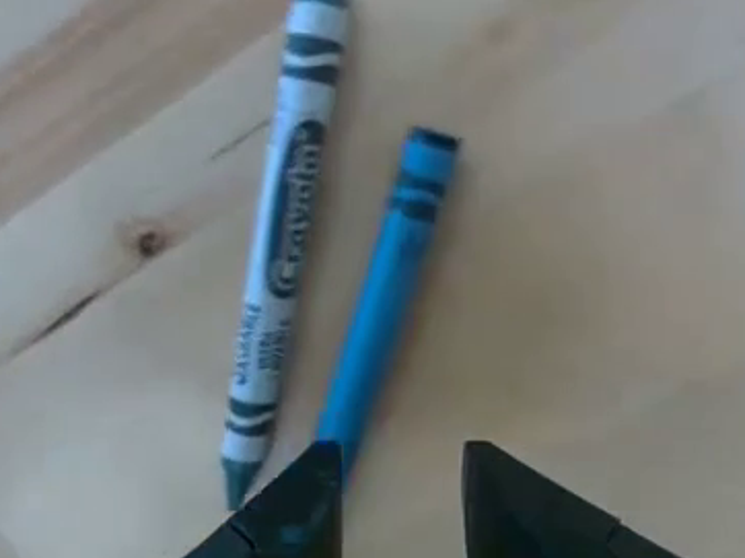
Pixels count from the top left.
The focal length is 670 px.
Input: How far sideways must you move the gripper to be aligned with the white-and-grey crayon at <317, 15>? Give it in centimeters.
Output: Left 1.5 centimeters
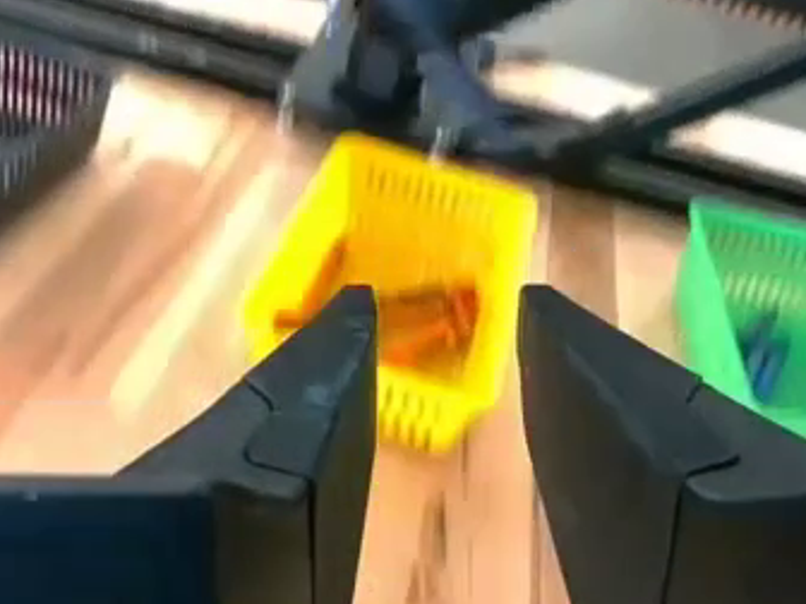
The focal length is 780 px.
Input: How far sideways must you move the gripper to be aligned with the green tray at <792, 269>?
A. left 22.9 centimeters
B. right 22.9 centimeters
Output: B
